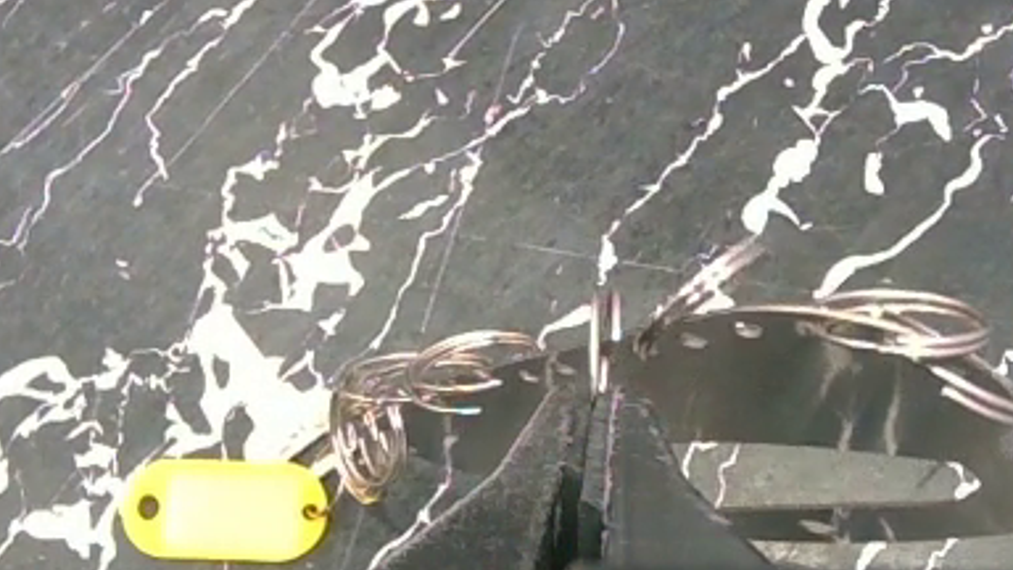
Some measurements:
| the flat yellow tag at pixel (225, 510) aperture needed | 2.4 centimetres |
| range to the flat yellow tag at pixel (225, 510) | 26.1 centimetres |
